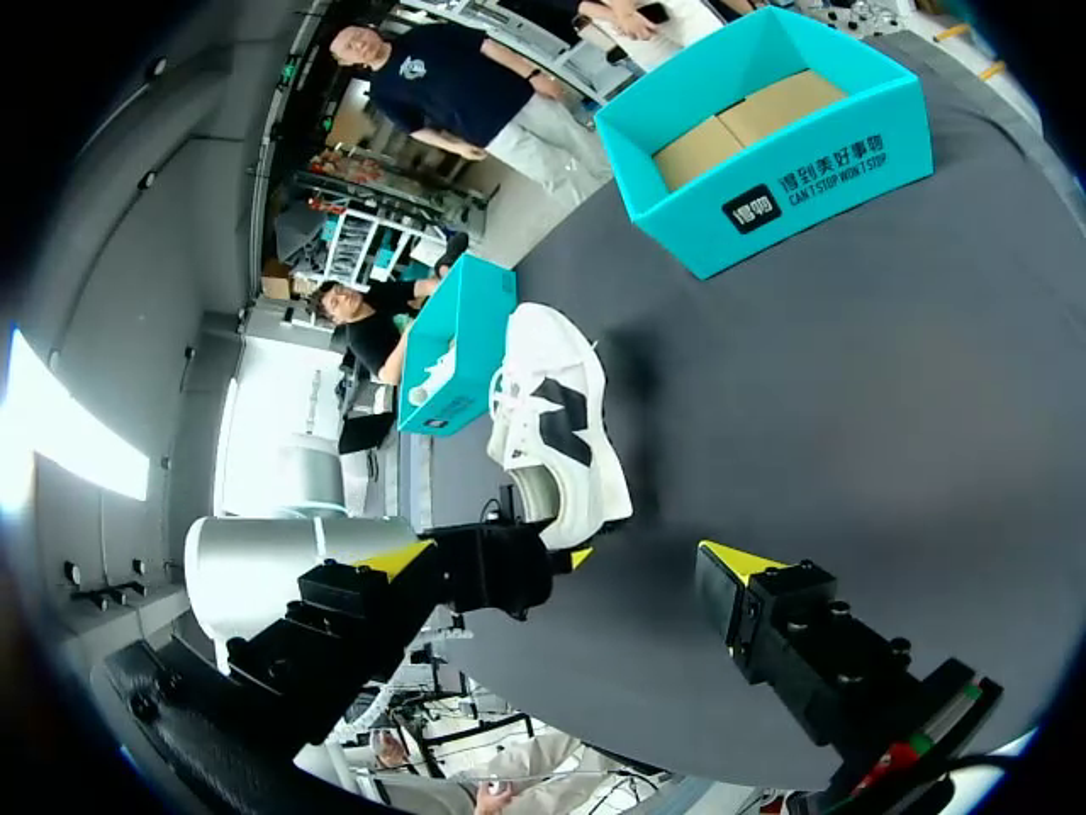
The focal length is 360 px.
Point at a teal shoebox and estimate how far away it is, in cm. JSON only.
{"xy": [462, 321], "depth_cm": 63.6}
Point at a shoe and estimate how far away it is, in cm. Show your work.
Position in the image: (548, 437)
Edge pixels: (491, 437), (601, 414)
Apparent size = sqrt((601 - 491)^2 + (437 - 414)^2) = 112 px
Physical size ≈ 12.2 cm
Depth = focal length * physical size / apparent size = 360 * 12.2 / 112 = 39.2 cm
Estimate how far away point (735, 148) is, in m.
0.364
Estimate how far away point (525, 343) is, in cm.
39.1
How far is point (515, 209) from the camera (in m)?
2.674
